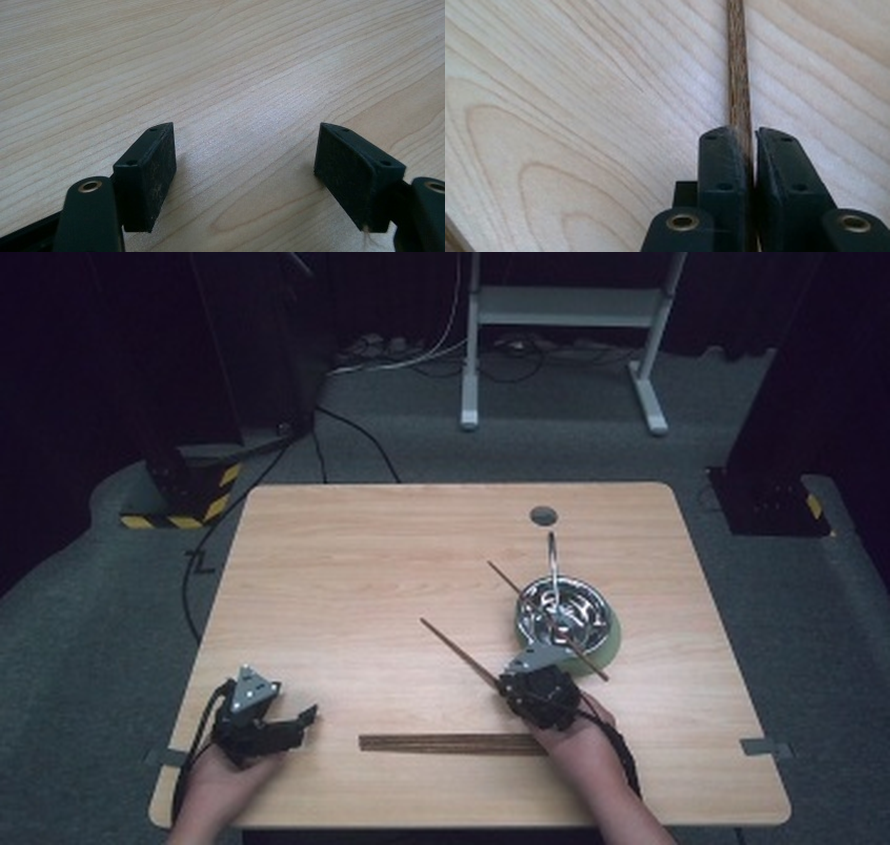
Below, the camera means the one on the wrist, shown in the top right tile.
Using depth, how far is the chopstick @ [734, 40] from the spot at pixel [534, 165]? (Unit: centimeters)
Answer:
8.1 centimeters
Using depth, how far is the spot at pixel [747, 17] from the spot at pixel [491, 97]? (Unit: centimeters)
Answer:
9.6 centimeters
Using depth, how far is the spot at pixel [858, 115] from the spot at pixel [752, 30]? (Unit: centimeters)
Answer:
5.0 centimeters
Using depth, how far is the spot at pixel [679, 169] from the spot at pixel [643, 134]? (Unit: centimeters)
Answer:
1.7 centimeters
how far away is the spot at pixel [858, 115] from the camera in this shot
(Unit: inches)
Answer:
5.1 inches
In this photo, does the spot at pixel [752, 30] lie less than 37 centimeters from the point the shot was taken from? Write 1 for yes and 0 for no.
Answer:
1
